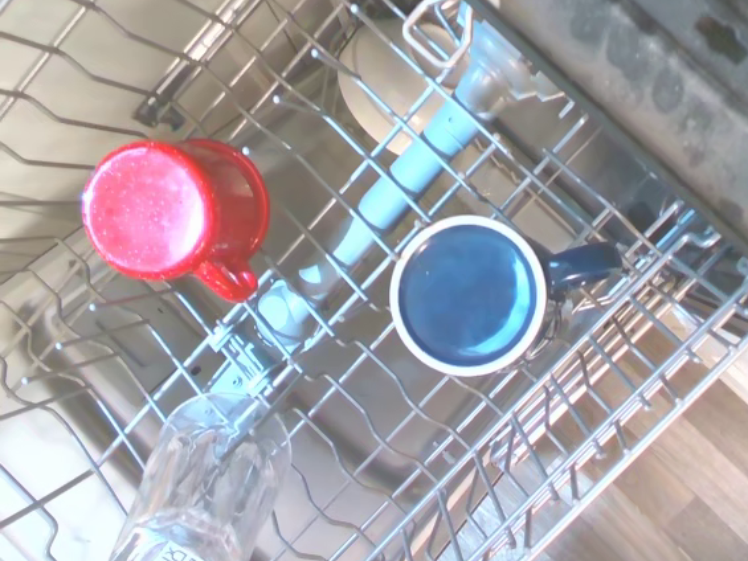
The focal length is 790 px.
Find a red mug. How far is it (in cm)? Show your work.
Pixel: (172, 211)
Edges: (86, 187), (265, 231)
Apparent size = sqrt((265 - 86)**2 + (231 - 187)**2) = 184 px
Physical size ~ 10.9 cm
Depth = focal length * physical size / apparent size = 790 * 10.9 / 184 = 46.8 cm
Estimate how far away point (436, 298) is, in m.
0.419
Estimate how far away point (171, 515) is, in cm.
40.8
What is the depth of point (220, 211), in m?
0.452
